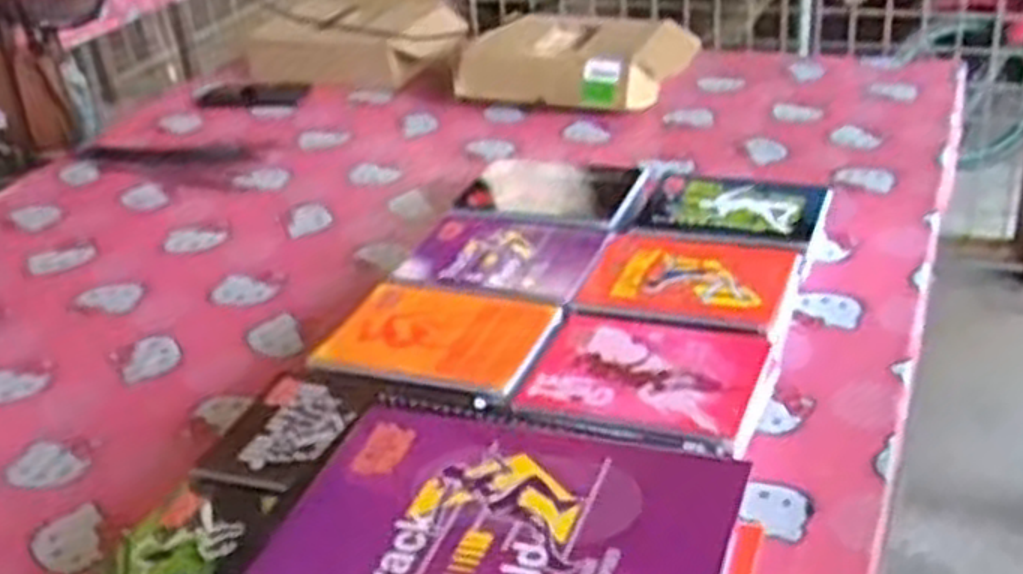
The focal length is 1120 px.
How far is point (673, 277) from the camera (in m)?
1.117
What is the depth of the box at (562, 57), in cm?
167.8
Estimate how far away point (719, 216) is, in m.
1.213
